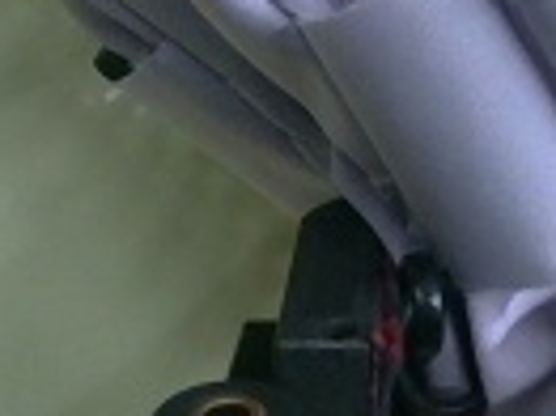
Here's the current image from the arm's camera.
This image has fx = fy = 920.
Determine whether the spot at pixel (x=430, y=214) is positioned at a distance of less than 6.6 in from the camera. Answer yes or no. yes
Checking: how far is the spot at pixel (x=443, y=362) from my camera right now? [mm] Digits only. 89
